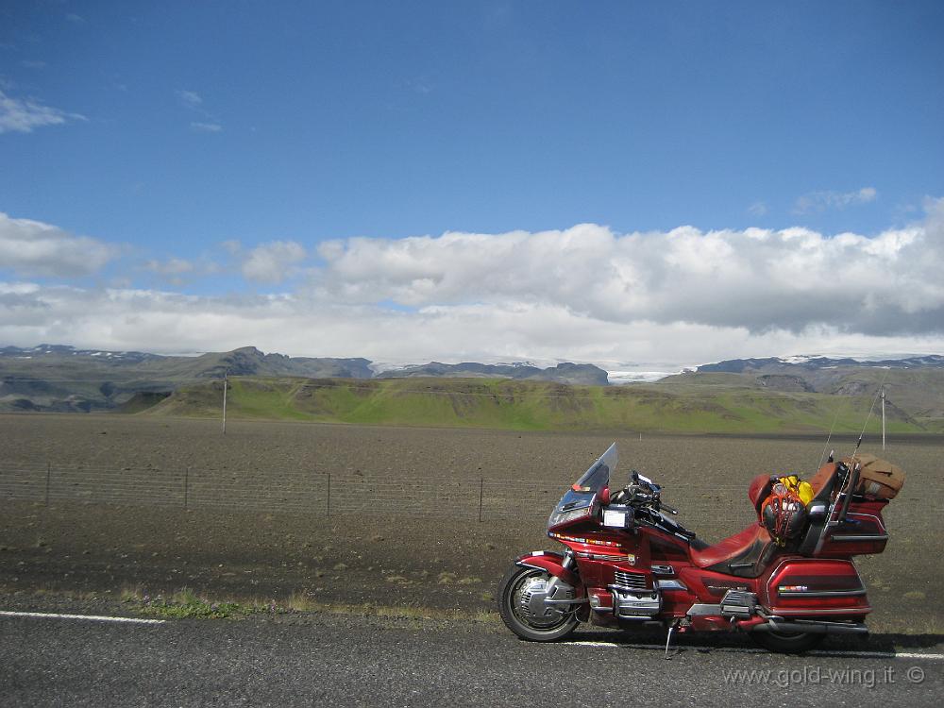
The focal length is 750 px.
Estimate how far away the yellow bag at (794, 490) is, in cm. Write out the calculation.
Endpoints: (779, 477), (813, 498)
Physical size ≈ 38.3 cm
Apparent size = √((813 - 779)² + (498 - 477)²) = 40 px
Depth = focal length × physical size / apparent size = 750 × 38.3 / 40 = 718.1 cm
